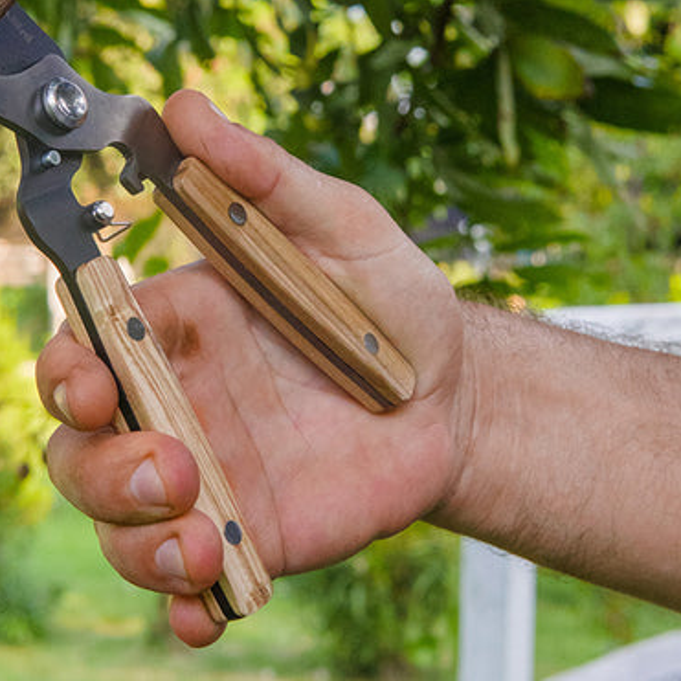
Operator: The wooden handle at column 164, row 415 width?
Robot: Approx. 0.019m
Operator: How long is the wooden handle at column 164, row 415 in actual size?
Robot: Approx. 0.100m
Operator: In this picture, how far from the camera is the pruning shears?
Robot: Approx. 0.453m
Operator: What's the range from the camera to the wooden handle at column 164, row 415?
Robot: Approx. 0.451m
